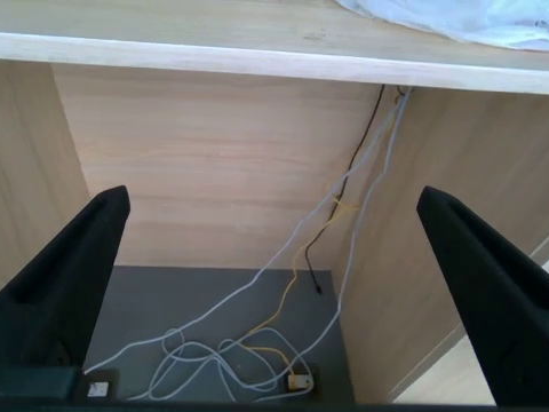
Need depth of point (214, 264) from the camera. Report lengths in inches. 48.7 inches
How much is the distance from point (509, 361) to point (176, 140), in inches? 34.4 inches
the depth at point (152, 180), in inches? 38.4 inches
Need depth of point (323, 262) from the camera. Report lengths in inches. 49.2 inches
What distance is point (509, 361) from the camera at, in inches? 3.6 inches
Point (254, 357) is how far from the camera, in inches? 42.4 inches
